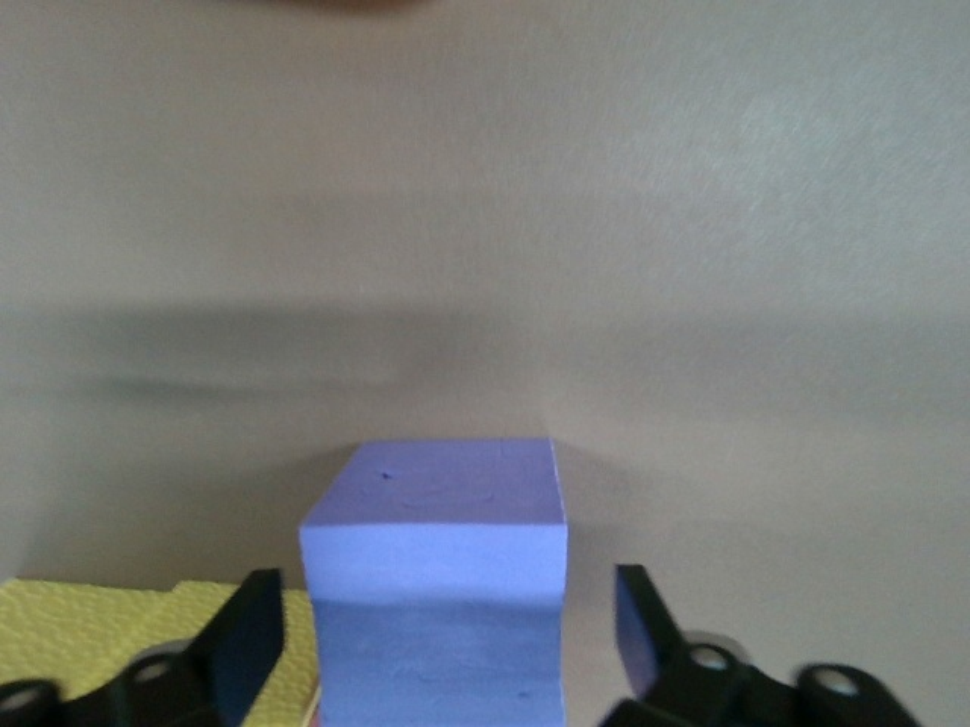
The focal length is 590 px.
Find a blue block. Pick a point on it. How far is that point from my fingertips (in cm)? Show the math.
Where the fingertips would meet: pixel (450, 579), depth ≈ 16.4 cm
Blue block: pixel (432, 544), depth ≈ 12.5 cm
Forward = object depth - fingertip depth = 12.5 - 16.4 = -3.9 cm
Right of the fingertips ≈ -0.1 cm
Down from the fingertips ≈ -2.1 cm
Straight-line distance = √(forward² + right² + down²) = √((-3.9)² + (-0.1)² + (-2.1)²) = 4.4 cm
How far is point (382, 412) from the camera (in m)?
0.184
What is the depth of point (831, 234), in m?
0.169
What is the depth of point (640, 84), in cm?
16.3
